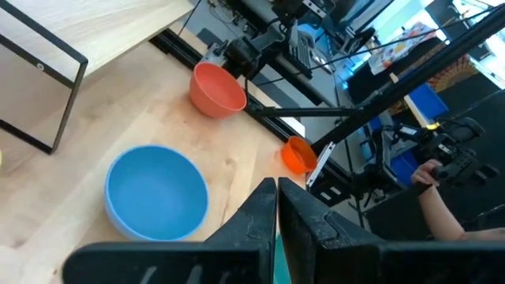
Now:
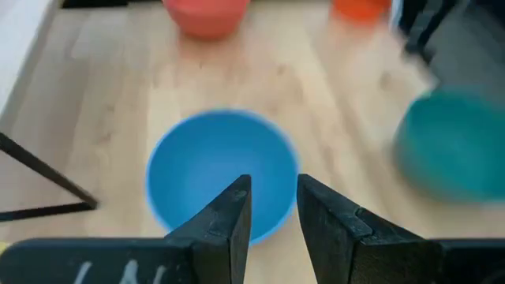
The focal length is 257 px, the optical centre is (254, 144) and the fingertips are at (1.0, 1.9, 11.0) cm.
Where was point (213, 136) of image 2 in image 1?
[166, 167]
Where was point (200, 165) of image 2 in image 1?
[143, 178]
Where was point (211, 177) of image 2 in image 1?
[144, 191]
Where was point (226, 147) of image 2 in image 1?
[167, 179]
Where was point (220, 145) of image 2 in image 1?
[165, 175]
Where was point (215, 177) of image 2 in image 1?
[146, 193]
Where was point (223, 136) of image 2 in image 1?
[171, 172]
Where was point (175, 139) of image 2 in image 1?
[143, 152]
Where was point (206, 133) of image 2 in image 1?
[163, 162]
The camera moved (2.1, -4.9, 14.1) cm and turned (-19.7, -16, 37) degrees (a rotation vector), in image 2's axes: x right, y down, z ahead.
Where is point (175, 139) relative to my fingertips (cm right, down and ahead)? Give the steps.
In image 1: (143, 152)
Lens distortion: small
With the camera's turn undone = (143, 152) rotated by (19.7, 16, -37) degrees = (214, 110)
Disparity in x = 214 − 175 = 39 px
Pixels from centre = 214 − 254 = -40 px
Depth = (focal length × move right − pixels from centre × move ahead) ÷ disparity = (257 × 2.1 − (-40) × 14.1) ÷ 39 = (539.7 − (-564)) ÷ 39 = 1103.7 ÷ 39 = 28.3 cm
Right of the camera = (x − centre x) × depth ÷ focal length = (175 − 254) × 28.3 ÷ 257 = -8.7 cm
Down from the camera = (y − centre y) × depth ÷ focal length = (139 − 144) × 28.3 ÷ 257 = -0.6 cm
From the fingertips = (right, down, depth) − fingertips = (-8.7, -0.6, 28.3) − (1.0, 1.9, 11.0) = (-9.7, -2.5, 17.3) cm
Is that point where the fingertips would close? no
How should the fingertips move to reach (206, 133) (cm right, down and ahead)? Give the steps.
In image 1: (163, 162)
Lens distortion: small
With the camera's turn undone = (163, 162) rotated by (19.7, 16, -37) degrees = (234, 106)
Disparity in x = 234 − 206 = 28 px
Pixels from centre = 234 − 254 = -20 px
Depth = (focal length × move right − pixels from centre × move ahead) ÷ disparity = (257 × 2.1 − (-20) × 14.1) ÷ 28 = (539.7 − (-282)) ÷ 28 = 821.7 ÷ 28 = 29.3 cm
Right of the camera = (x − centre x) × depth ÷ focal length = (206 − 254) × 29.3 ÷ 257 = -5.5 cm
Down from the camera = (y − centre y) × depth ÷ focal length = (133 − 144) × 29.3 ÷ 257 = -1.3 cm
From the fingertips = (right, down, depth) − fingertips = (-5.5, -1.3, 29.3) − (1.0, 1.9, 11.0) = (-6.5, -3.2, 18.3) cm
Is that point where the fingertips would close? no
